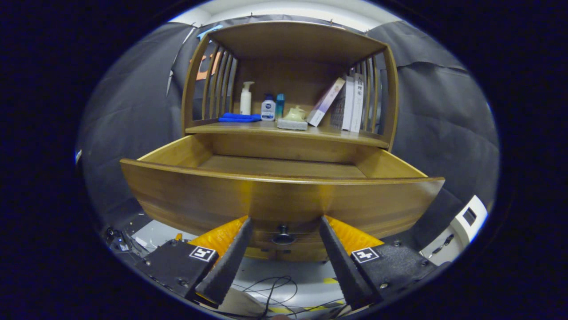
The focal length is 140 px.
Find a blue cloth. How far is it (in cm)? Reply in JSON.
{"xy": [229, 117], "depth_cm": 48.1}
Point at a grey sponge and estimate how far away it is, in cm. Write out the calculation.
Position in the image: (290, 125)
Endpoints: (277, 123), (307, 126)
Apparent size = sqrt((307 - 277)^2 + (126 - 123)^2) = 30 px
True size: about 7.4 cm
Depth = focal length * true size / apparent size = 140 * 7.4 / 30 = 34.5 cm
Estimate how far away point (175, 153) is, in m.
0.248
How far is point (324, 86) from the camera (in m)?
0.561
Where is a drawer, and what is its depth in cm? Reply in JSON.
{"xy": [218, 177], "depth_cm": 12.5}
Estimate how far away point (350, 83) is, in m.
0.417
